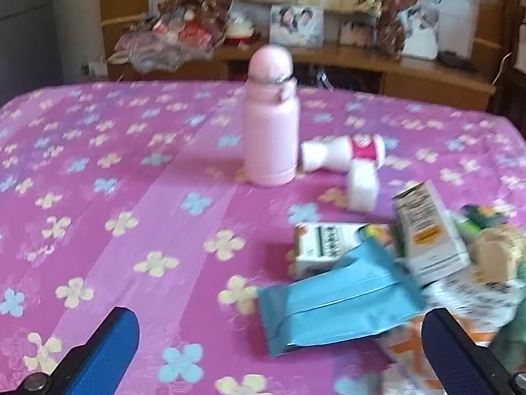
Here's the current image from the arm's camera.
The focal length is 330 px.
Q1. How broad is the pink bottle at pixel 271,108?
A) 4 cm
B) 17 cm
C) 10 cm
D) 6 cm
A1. D

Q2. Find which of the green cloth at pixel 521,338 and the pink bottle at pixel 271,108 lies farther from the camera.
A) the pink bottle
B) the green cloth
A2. A

